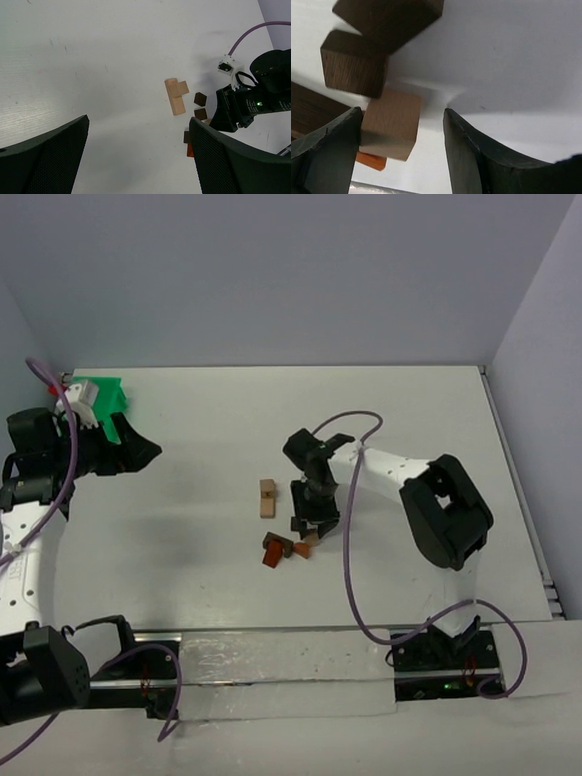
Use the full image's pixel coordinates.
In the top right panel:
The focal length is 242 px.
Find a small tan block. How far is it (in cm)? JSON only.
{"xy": [390, 124], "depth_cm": 12.7}
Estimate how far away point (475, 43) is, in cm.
10.7
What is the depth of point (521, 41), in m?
0.10
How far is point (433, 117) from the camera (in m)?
0.16
